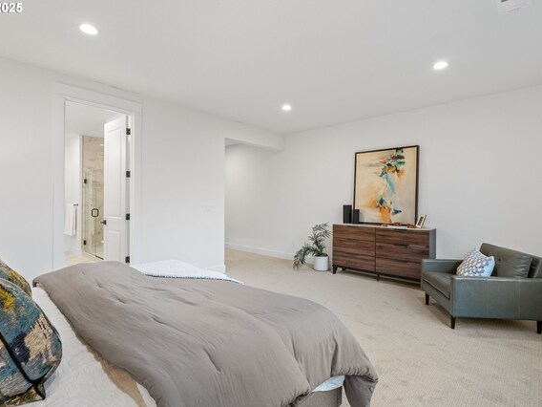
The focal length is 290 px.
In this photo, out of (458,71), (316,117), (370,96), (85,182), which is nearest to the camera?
(458,71)

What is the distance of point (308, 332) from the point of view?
1.42 m

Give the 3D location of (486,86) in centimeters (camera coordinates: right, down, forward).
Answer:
(270, -146, 356)

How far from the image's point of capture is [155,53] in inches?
115

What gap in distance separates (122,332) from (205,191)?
12.2 feet

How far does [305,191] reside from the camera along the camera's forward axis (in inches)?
237

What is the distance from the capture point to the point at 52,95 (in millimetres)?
3391

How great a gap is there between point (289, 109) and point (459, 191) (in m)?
2.79

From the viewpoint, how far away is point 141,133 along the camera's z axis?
410 centimetres

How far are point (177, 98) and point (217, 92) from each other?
2.20ft

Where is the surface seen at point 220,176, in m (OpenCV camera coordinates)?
(-0.84, -0.46, 5.05)

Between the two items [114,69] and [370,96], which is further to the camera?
[370,96]

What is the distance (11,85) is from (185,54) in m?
1.86

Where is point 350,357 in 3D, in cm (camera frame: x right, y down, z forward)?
(42, 81, 153)

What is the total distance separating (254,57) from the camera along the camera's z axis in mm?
2964

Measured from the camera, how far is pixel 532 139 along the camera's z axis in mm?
3522

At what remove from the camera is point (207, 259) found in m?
4.87

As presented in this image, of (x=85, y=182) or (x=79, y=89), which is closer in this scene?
(x=79, y=89)

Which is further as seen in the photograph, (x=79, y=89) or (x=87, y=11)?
(x=79, y=89)

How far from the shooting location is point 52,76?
11.2 ft

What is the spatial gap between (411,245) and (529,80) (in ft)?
7.97

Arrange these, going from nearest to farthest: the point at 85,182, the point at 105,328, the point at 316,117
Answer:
the point at 105,328 → the point at 316,117 → the point at 85,182

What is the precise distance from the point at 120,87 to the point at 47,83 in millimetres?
749
